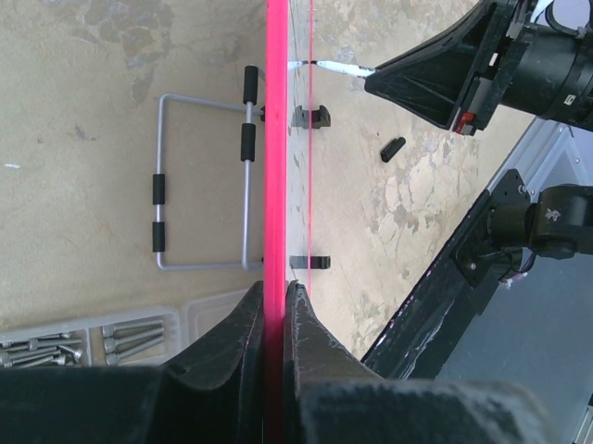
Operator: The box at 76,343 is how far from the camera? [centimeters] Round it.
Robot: 31 cm
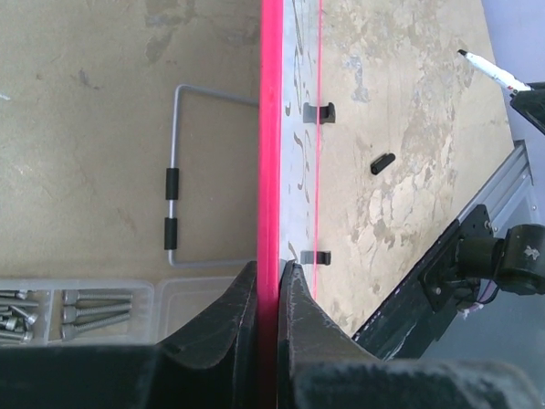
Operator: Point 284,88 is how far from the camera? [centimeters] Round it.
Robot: 11 cm
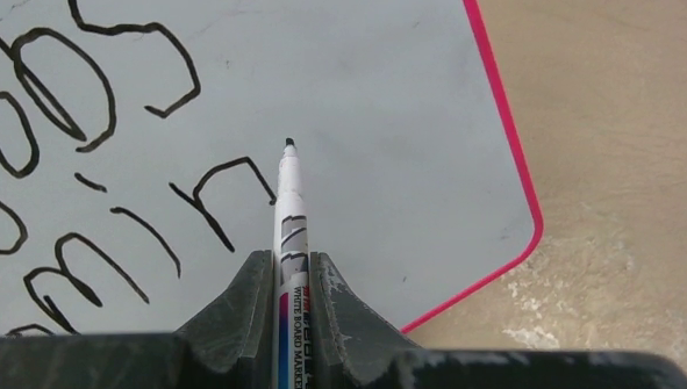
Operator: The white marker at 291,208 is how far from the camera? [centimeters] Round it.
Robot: 15 cm
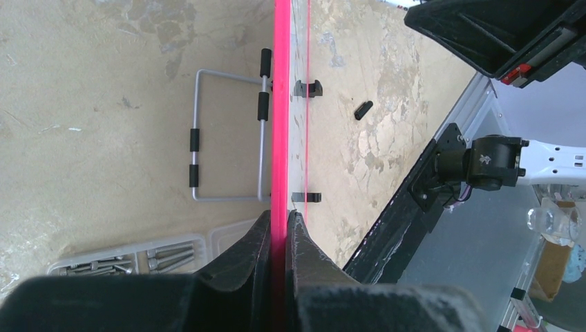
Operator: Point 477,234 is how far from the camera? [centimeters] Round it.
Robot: 68 cm
